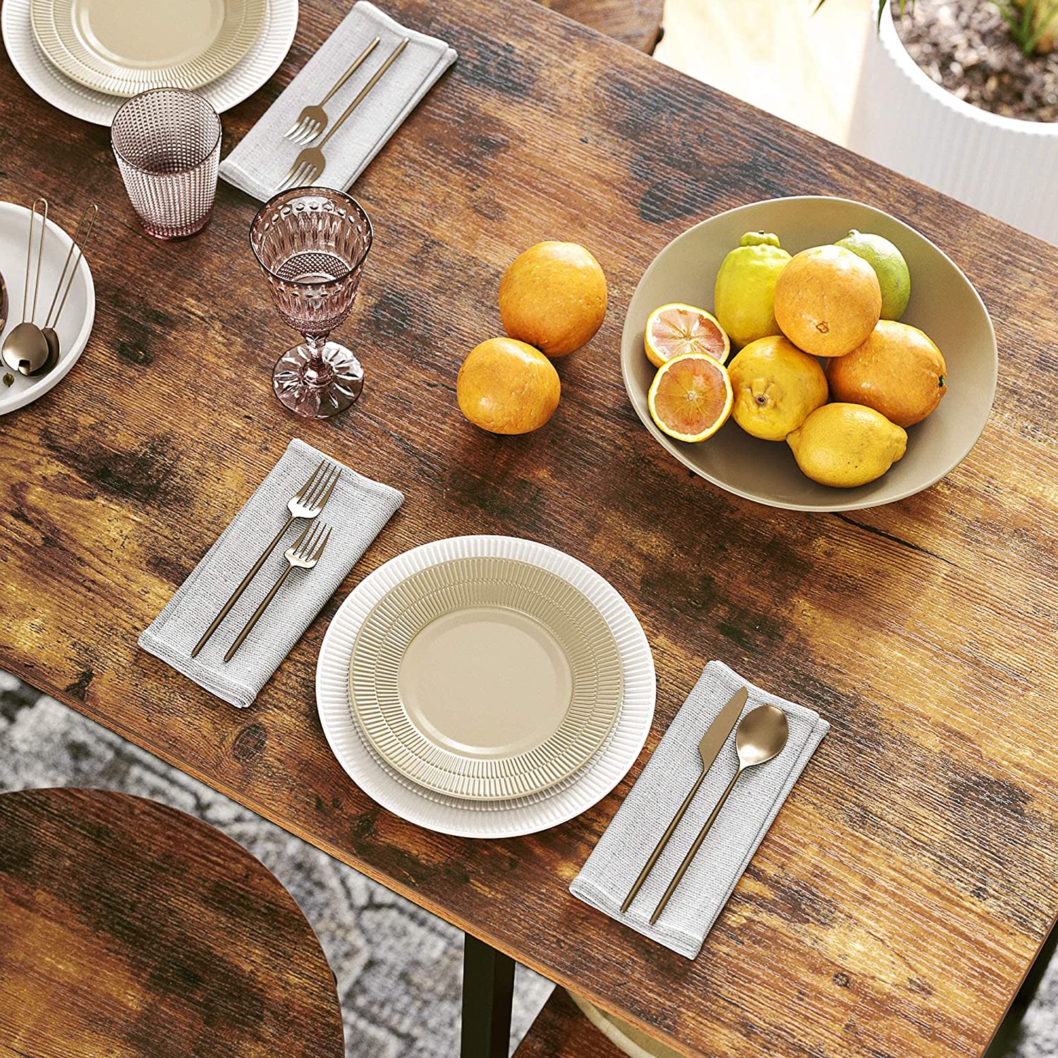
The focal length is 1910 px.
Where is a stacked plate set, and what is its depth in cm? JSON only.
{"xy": [484, 685], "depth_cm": 146.7}
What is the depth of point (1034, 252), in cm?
165.9
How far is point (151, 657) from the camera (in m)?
1.480
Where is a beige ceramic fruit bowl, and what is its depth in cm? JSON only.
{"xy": [926, 311], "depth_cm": 158.0}
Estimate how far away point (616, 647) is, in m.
1.471
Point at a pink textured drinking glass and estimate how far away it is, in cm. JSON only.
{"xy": [313, 291], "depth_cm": 149.5}
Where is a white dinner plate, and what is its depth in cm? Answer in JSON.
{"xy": [503, 810], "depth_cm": 141.8}
